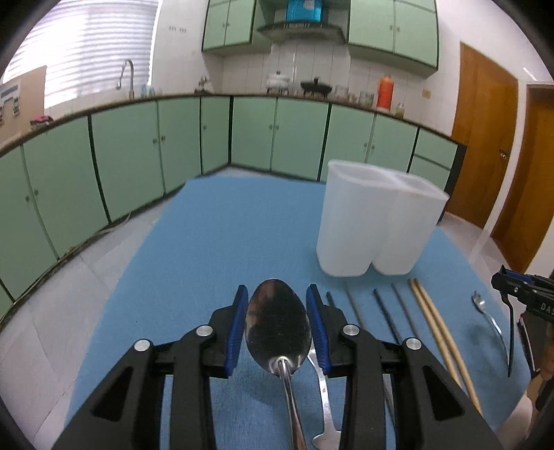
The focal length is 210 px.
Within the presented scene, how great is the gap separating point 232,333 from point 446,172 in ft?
6.16

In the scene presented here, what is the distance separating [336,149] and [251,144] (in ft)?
2.57

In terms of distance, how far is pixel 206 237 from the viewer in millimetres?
273

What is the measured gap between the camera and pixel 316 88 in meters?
1.51

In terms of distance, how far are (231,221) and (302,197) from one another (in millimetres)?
155

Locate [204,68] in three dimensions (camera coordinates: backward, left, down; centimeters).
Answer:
(-170.7, 80.3, -185.0)

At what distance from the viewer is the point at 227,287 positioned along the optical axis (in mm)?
209

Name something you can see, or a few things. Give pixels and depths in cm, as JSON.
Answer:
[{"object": "blue cloth table", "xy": [215, 249], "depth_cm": 25.5}, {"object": "big shiny metal spoon", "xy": [277, 324], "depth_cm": 10.5}, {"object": "smaller metal spoon", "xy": [323, 398], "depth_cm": 12.4}]

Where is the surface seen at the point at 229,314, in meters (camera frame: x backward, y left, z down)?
(-0.091, 0.022, 0.036)

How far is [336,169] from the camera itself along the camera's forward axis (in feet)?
0.70

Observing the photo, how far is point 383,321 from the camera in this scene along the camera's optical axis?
0.18 metres

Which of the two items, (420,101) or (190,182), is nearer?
(190,182)

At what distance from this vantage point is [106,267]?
804 millimetres

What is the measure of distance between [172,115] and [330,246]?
1.46 m

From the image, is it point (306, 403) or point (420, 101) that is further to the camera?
point (420, 101)

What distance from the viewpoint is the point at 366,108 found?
1.29m

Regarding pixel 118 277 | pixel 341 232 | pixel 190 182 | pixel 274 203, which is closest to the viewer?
pixel 341 232

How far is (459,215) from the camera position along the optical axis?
1.76 m
